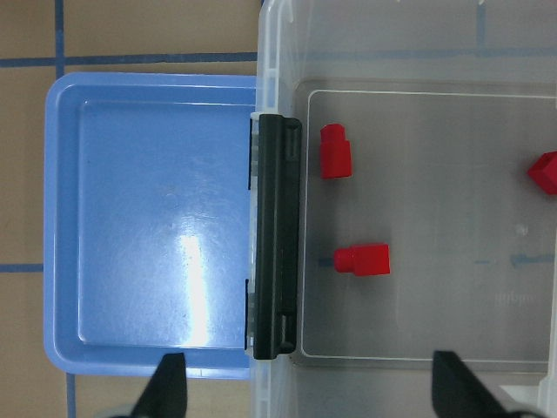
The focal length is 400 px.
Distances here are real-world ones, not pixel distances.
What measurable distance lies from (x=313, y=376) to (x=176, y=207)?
25.2 cm

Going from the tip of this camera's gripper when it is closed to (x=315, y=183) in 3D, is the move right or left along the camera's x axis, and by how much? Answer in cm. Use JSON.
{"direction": "right", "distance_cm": 2.6}

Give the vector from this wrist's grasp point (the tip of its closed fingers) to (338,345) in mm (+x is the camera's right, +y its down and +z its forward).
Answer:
(53, 100, 305)

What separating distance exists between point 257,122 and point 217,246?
8.14 inches

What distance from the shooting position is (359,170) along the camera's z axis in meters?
0.46

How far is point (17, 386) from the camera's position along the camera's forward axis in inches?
18.69

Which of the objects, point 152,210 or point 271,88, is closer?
point 271,88

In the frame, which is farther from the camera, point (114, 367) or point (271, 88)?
point (114, 367)

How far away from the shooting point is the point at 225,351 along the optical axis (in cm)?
46.7

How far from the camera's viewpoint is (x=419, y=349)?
465 mm

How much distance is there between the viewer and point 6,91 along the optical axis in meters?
0.47

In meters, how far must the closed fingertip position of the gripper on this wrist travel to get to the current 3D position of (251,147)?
0.18

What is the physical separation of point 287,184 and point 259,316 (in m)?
0.10

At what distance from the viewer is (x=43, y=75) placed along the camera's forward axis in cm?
46.6

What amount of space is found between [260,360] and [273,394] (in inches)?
1.38

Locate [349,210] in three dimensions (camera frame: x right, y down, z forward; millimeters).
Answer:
(77, 2, 461)

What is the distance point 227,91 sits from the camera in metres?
0.44

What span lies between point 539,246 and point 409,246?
0.15 meters

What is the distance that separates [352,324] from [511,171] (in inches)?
9.88

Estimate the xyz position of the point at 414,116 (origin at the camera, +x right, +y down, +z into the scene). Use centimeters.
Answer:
(15.1, -10.5, 45.8)

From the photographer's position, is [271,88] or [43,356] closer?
[271,88]

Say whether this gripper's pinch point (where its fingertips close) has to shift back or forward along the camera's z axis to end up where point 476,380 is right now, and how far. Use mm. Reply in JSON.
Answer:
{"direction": "back", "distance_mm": 38}

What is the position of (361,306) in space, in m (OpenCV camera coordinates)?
(0.092, 0.113, 0.464)

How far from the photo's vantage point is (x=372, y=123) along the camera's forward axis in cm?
45.8

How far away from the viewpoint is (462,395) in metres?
0.12
